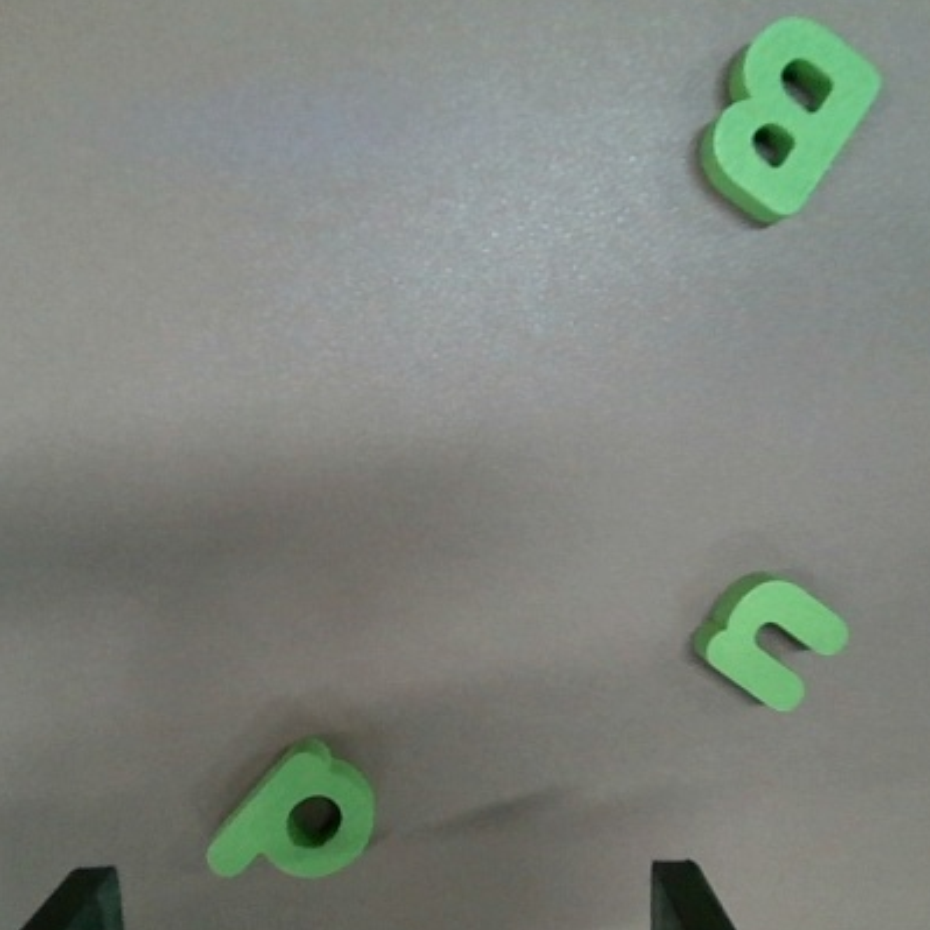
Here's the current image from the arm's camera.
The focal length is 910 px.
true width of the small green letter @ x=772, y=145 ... 0.023m
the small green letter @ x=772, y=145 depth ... 0.168m
